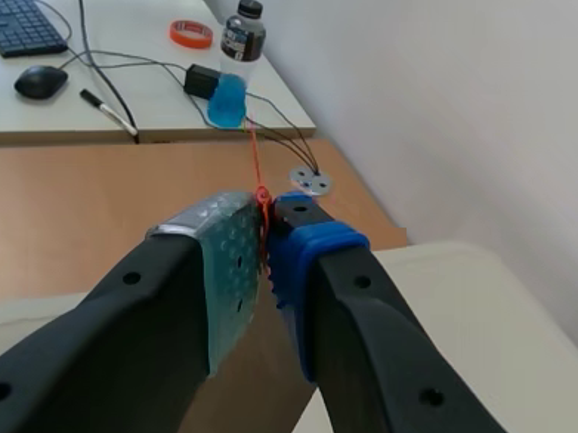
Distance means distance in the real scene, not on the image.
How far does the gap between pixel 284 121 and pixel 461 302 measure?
629mm

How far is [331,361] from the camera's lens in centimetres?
9.2

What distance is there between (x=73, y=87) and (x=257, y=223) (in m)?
0.97

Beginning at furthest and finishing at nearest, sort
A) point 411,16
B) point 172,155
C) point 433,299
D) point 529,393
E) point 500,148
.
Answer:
point 172,155
point 411,16
point 500,148
point 433,299
point 529,393

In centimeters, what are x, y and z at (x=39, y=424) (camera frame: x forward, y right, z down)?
(6.4, -2.7, 2.2)

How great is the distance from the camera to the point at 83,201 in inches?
32.92

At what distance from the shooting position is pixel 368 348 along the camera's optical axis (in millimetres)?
74

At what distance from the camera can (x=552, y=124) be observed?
0.68 meters

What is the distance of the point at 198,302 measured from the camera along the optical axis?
0.340 ft

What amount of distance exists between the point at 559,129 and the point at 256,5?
0.51 m

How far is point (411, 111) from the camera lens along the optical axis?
0.90 m

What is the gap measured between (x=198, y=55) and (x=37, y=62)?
1.020ft

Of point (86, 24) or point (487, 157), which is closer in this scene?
point (487, 157)

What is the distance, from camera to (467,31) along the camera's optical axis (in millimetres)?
771

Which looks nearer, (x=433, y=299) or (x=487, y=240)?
(x=433, y=299)

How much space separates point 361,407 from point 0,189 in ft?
2.78

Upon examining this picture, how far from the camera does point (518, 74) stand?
2.325 feet

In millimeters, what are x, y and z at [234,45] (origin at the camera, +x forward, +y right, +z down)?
(932, -87, -277)

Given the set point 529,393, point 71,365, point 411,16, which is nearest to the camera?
point 71,365

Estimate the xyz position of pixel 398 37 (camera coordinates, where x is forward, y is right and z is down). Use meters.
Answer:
(0.898, 0.173, -0.283)

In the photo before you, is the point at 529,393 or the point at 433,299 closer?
the point at 529,393

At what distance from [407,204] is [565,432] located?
1.676ft

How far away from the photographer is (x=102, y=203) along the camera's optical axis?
84.3 centimetres
